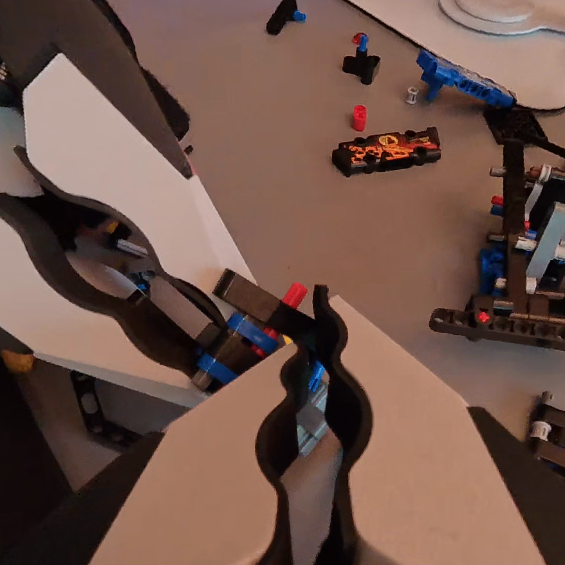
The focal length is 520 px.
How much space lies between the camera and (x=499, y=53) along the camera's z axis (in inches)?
15.64

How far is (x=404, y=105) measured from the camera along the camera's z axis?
35.8 cm

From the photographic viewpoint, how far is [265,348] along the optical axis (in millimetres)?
138

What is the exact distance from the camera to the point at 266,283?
0.840 feet

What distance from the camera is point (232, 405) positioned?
9.5 centimetres

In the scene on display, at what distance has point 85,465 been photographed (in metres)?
0.194

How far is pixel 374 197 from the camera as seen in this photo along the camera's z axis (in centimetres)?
29.8

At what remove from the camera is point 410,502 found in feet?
0.236

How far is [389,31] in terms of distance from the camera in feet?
1.386
